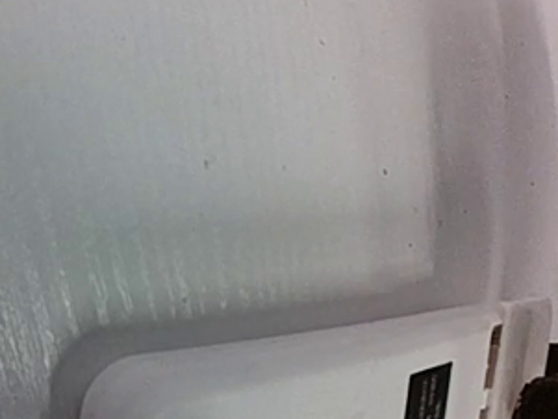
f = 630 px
Does the gap between the lens and the spot at pixel (x=58, y=115) exceed 190 mm? Answer: no
Does the gap between the lens and the spot at pixel (x=482, y=191) exceed 80 mm? Answer: yes
Does the gap between the lens and the spot at pixel (x=58, y=351) exceed 200 mm? Answer: no
